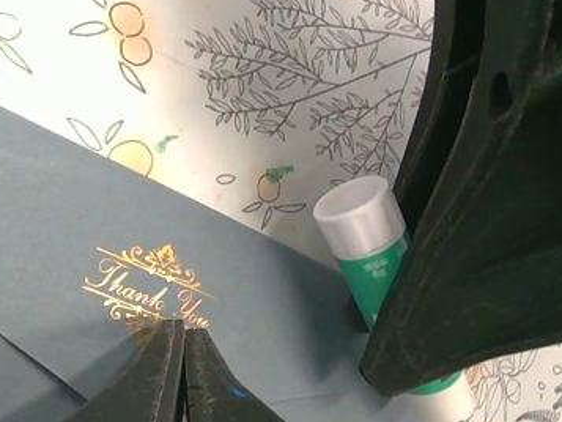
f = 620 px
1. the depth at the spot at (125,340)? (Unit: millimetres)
The depth is 141 millimetres.
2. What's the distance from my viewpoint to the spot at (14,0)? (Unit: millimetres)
The camera is 138 millimetres from the spot at (14,0).
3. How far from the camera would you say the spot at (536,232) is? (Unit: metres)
I'd say 0.144 metres.
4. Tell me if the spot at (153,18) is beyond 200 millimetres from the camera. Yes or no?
No
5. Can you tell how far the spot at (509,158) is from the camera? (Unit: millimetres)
Its depth is about 134 millimetres.
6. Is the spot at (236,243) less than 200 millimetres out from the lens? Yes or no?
Yes
